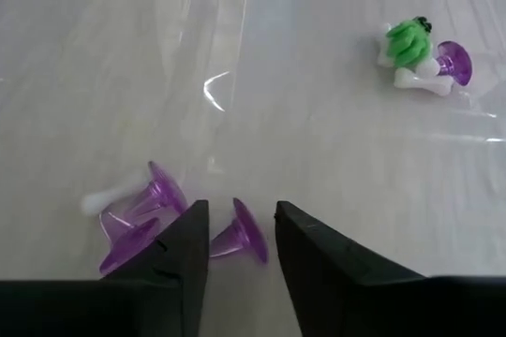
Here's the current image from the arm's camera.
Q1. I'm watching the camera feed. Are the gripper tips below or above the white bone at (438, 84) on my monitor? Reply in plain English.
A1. The gripper tips appear below the white bone at (438, 84) in the camera image.

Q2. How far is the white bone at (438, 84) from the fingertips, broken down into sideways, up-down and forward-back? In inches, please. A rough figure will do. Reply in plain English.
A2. To land the fingertips on the white bone at (438, 84), translate the gripper 3 in right, 2 in up and 2 in forward.

